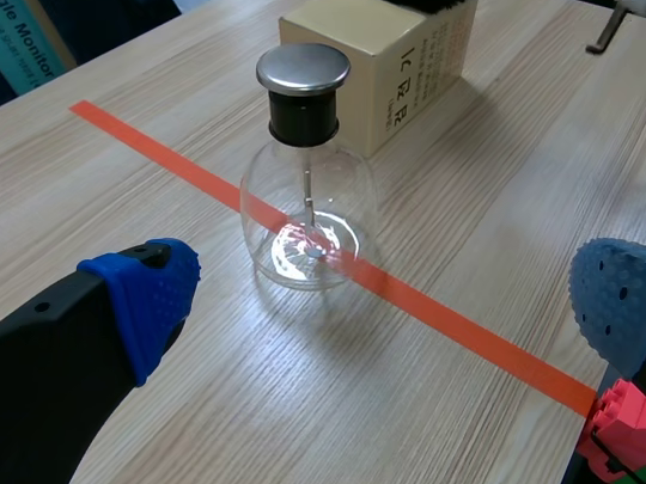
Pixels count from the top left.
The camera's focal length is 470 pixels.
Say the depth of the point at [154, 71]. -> 52.0 cm.
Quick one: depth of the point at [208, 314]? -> 32.8 cm, roughly.
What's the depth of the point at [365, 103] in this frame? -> Looks like 38.1 cm.
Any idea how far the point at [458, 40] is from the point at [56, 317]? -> They're about 46.2 cm apart.
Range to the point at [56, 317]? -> About 7.4 cm.
